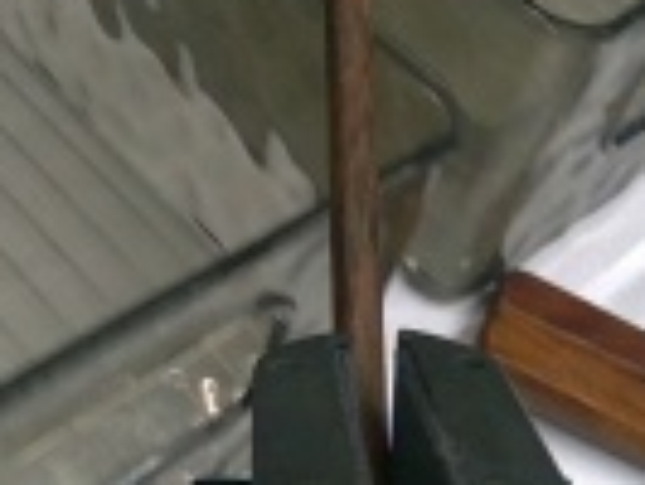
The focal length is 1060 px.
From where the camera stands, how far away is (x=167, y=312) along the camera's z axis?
0.129 m

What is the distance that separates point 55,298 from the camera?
0.218 m

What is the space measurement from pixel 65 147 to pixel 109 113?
0.013m

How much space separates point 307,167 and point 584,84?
5.1 centimetres

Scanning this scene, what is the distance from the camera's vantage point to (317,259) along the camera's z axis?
153mm

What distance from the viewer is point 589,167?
0.773 ft

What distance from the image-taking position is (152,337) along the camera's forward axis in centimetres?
13.1

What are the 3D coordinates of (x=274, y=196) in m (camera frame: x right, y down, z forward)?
(-0.010, -0.009, 0.210)

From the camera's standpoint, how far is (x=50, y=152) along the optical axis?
242 mm

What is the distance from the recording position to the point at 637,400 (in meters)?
0.217

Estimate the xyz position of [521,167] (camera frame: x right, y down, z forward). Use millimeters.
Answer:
(38, -14, 209)

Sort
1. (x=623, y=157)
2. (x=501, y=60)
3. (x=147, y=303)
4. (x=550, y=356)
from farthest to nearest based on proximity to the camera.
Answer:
(x=623, y=157), (x=550, y=356), (x=501, y=60), (x=147, y=303)

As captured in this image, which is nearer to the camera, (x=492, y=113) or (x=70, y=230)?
(x=492, y=113)

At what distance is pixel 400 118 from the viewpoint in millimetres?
167

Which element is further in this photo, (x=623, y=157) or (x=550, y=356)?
(x=623, y=157)

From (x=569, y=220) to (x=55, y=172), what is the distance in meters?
0.120

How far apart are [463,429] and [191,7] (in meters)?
0.135

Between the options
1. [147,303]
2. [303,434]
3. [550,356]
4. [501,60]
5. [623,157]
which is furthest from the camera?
[623,157]

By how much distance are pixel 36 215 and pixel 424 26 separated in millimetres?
93

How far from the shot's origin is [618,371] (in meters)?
0.221

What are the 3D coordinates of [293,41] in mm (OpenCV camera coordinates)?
(-5, -34, 185)

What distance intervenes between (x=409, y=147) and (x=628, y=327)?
0.092 metres
